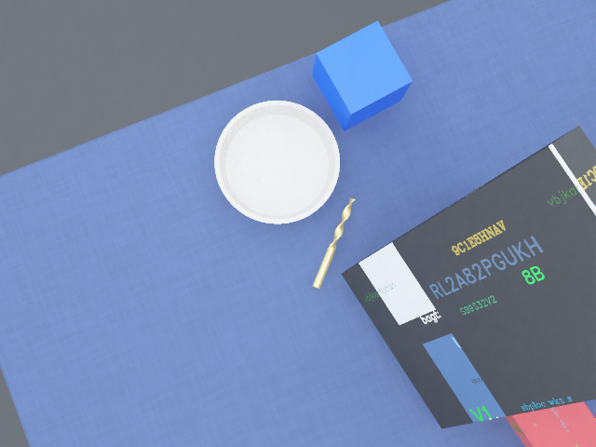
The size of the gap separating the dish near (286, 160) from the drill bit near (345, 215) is 15 millimetres.
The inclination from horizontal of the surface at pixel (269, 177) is 0 degrees.
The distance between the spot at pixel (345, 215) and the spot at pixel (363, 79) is 92 millimetres.
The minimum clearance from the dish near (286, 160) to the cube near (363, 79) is 10 millimetres.
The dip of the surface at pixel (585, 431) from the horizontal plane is 0 degrees.
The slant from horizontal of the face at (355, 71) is 0 degrees.
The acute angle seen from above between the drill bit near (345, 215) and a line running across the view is 67 degrees.
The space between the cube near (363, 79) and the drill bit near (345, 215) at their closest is 47 millimetres.
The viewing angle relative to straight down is 7 degrees.
